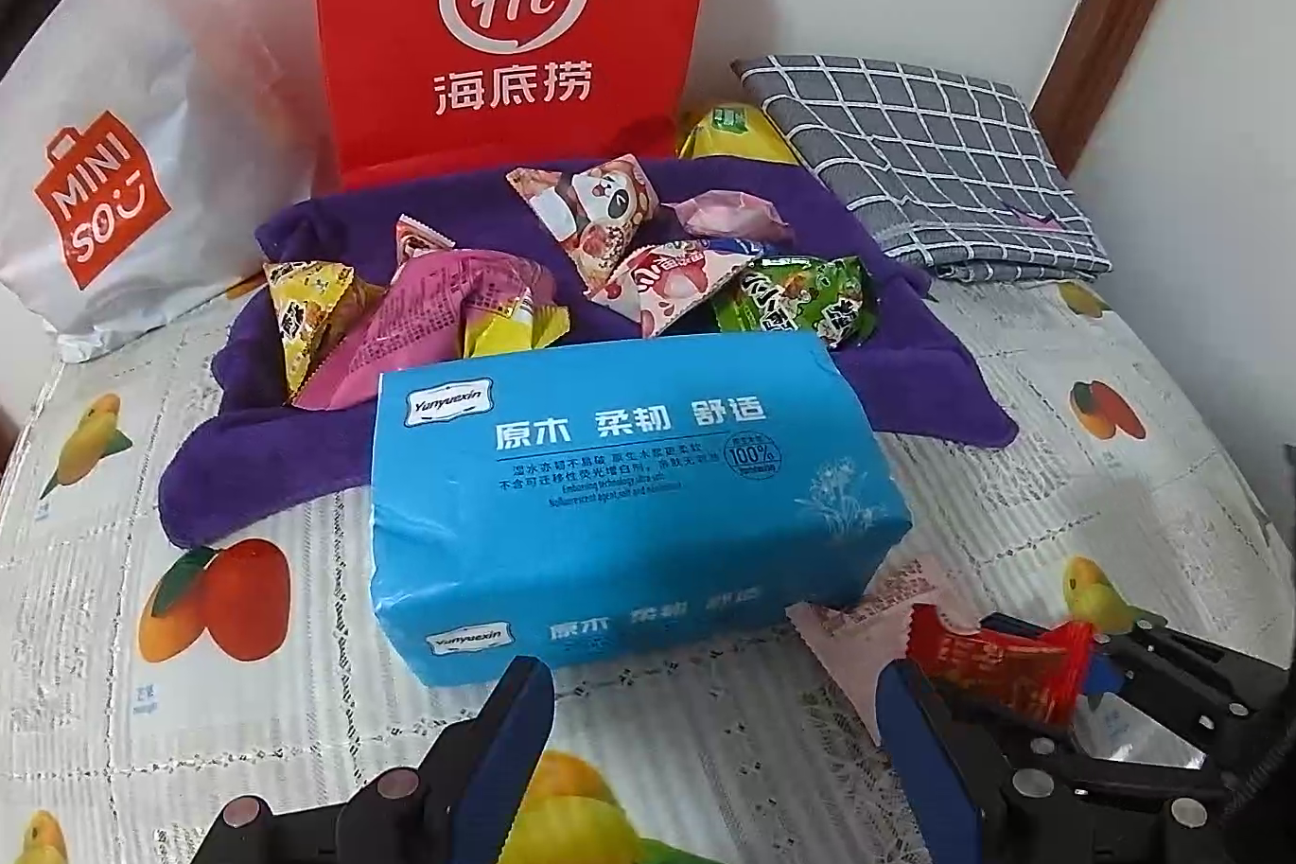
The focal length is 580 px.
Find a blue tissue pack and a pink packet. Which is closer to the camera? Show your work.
Blue tissue pack: at (585, 502), depth ≈ 14.6 cm
Pink packet: at (722, 212), depth ≈ 30.0 cm
Compare the depths: 14.6 < 30.0
Closer to the camera: blue tissue pack
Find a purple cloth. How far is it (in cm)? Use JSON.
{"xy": [264, 455], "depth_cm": 16.9}
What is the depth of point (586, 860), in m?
0.146
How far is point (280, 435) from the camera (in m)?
0.169
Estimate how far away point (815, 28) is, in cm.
36.1
